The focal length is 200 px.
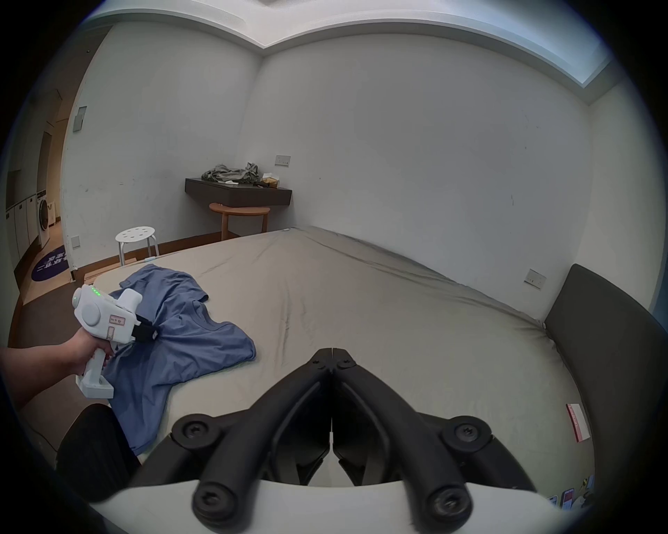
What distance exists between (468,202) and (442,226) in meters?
0.24

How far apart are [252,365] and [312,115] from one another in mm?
1755

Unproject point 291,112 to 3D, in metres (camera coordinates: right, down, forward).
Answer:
(-0.384, -1.396, 1.391)

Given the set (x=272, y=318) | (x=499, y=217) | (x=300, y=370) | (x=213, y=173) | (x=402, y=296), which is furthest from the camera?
(x=213, y=173)

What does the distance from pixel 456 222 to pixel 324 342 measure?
110.5 cm

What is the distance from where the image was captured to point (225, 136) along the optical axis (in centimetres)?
159.5

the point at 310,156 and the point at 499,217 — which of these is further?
the point at 310,156

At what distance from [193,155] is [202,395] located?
2107mm

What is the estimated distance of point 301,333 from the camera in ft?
1.65

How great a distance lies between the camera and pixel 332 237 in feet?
4.53

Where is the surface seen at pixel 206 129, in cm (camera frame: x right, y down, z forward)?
(-127.8, -138.1, 138.8)

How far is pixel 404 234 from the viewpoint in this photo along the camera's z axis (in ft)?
4.17

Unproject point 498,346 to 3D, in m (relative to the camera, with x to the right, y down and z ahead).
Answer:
(0.677, 0.328, 0.586)

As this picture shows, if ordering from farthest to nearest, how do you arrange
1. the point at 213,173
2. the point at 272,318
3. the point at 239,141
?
1. the point at 239,141
2. the point at 213,173
3. the point at 272,318

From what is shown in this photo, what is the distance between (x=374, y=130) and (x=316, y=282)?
1.15m

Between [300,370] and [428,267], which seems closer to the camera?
[300,370]

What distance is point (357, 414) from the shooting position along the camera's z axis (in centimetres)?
6.5

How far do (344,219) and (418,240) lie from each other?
0.56 metres

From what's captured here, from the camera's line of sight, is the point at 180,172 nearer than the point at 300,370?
No

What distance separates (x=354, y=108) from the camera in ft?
3.81

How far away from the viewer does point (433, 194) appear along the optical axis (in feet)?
3.63

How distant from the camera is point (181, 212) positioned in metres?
1.57

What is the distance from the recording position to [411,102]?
3.173ft
